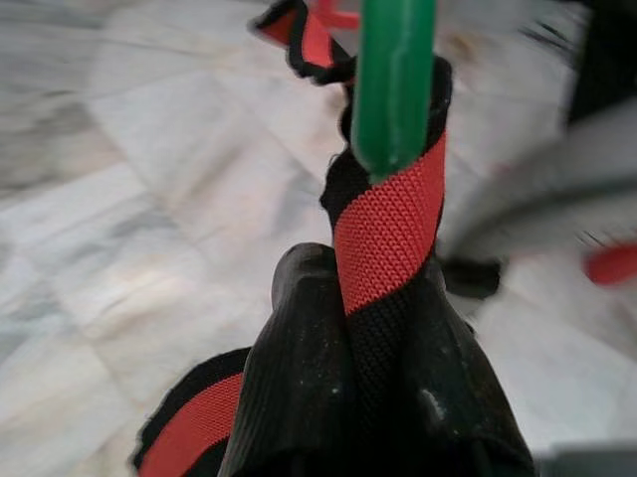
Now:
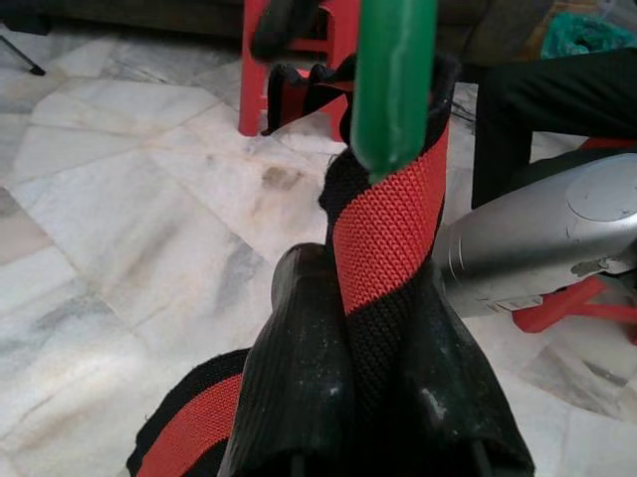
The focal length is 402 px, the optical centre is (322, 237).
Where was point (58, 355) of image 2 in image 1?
[130, 261]
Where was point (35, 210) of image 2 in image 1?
[109, 125]
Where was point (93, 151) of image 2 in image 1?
[161, 69]
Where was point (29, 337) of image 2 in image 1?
[106, 243]
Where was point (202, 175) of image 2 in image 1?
[266, 98]
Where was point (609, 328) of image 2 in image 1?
out of view
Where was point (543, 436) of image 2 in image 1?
[600, 390]
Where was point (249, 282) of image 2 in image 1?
[307, 208]
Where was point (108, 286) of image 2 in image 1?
[175, 202]
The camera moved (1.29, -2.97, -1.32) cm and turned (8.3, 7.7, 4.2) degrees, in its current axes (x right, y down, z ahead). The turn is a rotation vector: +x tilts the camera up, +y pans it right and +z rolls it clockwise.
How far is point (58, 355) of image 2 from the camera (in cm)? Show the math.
In image 1: (130, 261)
Lens distortion: small
Without the rotation = (130, 261) rotated by (-8.3, -7.7, -4.2) degrees = (58, 342)
Disparity in y = 342 - 355 = -13 px
Pixels from centre = 342 - 237 = 105 px
Depth = (focal length * move down - pixels from centre * move ahead) / disparity = (402 * (-2.97) - 105 * (-1.32)) / (-13) = (-1193.94 - (-138.6)) / (-13) = -1055.34 / (-13) = 81.2 cm
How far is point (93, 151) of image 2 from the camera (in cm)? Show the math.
In image 1: (161, 69)
Lens distortion: small
Without the rotation = (161, 69) rotated by (-8.3, -7.7, -4.2) degrees = (94, 139)
Disparity in y = 139 - 151 = -12 px
Pixels from centre = 139 - 237 = -98 px
Depth = (focal length * move down - pixels from centre * move ahead) / disparity = (402 * (-2.97) - (-98) * (-1.32)) / (-12) = (-1193.94 - 129.36) / (-12) = -1323.3 / (-12) = 110.3 cm
